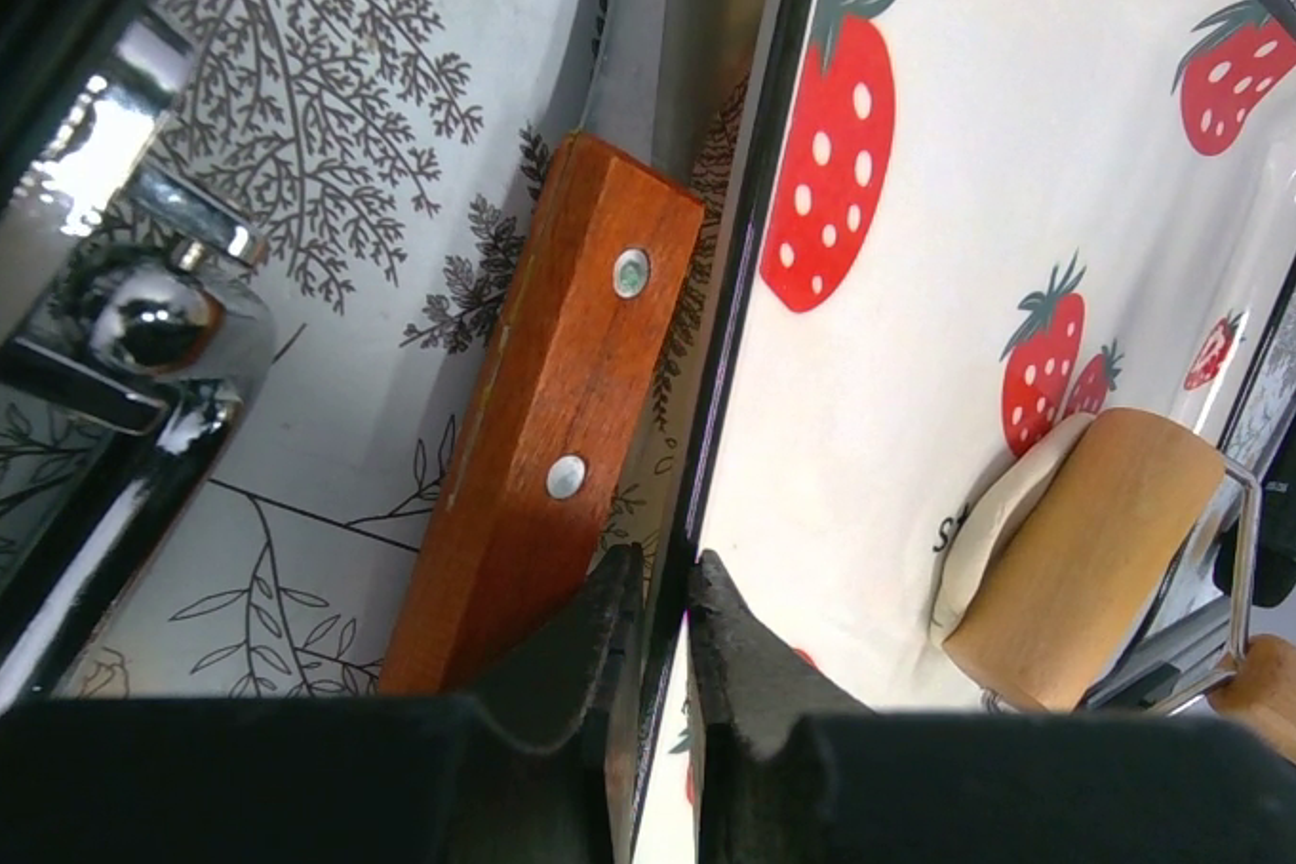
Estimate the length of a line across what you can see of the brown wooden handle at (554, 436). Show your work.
Actual size: about 2.4 cm
Opposite edges: (471, 409), (623, 460)
Apparent size = sqrt((623 - 471)^2 + (460 - 409)^2) = 160 px
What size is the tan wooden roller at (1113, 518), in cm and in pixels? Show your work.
Actual size: about 10.2 cm
Opposite edges: (999, 695), (1175, 423)
Apparent size = sqrt((1175 - 999)^2 + (695 - 423)^2) = 324 px
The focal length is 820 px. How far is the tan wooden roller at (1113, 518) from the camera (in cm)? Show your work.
Distance = focal length * actual size / apparent size = 820 * 10.2 / 324 = 25.8 cm
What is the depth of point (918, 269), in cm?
18.7
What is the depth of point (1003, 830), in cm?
3.1
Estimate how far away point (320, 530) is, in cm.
11.2
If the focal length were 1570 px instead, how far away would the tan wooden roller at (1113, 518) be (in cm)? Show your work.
Distance = focal length * actual size / apparent size = 1570 * 10.2 / 324 = 49.4 cm
